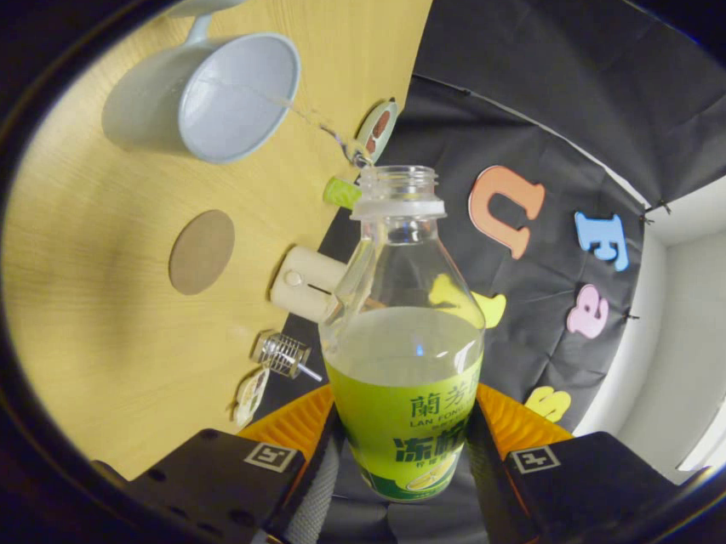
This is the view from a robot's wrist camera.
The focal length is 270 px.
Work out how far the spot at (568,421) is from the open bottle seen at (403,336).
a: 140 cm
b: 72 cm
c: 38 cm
a: 140 cm
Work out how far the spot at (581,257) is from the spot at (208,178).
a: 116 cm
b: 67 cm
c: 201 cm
a: 116 cm
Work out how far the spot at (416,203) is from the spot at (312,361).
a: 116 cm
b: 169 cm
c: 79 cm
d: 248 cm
c: 79 cm
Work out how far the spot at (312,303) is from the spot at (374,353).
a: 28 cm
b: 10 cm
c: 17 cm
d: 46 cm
d: 46 cm
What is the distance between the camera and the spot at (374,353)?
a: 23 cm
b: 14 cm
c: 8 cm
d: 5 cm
c: 8 cm
